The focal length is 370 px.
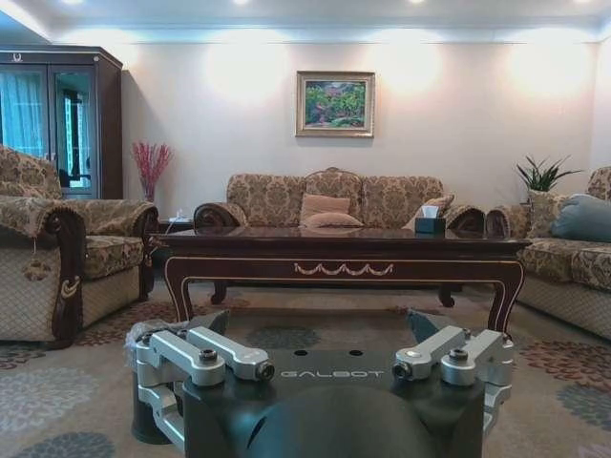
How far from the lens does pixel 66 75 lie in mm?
3430

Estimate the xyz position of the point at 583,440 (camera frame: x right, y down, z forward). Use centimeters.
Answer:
(79.8, 59.1, 104.7)

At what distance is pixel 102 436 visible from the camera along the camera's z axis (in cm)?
104.3

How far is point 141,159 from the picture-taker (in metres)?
3.646

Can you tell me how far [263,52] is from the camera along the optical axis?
3.769 metres

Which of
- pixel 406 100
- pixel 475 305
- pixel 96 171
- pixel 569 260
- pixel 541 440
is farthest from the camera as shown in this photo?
pixel 406 100

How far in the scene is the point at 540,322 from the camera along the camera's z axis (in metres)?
2.120

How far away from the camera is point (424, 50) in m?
3.738

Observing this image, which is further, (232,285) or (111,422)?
(232,285)

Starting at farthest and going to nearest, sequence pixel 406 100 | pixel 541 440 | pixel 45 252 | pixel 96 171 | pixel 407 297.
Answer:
pixel 406 100 > pixel 96 171 > pixel 407 297 > pixel 45 252 > pixel 541 440

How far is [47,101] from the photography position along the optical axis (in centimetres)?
344.4

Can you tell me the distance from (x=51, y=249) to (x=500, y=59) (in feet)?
13.671

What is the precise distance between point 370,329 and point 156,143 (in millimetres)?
2996

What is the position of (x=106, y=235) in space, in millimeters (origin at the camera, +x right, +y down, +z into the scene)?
(-1202, 25, 2303)

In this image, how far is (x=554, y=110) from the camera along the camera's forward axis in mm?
3746

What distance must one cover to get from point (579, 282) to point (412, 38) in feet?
9.466

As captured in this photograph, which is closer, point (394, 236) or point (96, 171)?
point (394, 236)

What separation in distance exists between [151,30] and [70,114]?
3.860 ft

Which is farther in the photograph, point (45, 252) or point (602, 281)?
point (602, 281)

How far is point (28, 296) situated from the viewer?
160.0 cm

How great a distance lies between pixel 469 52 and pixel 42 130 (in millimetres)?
4220

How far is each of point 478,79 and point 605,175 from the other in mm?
1699

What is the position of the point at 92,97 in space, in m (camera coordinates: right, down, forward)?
(-1.922, -1.232, 3.420)
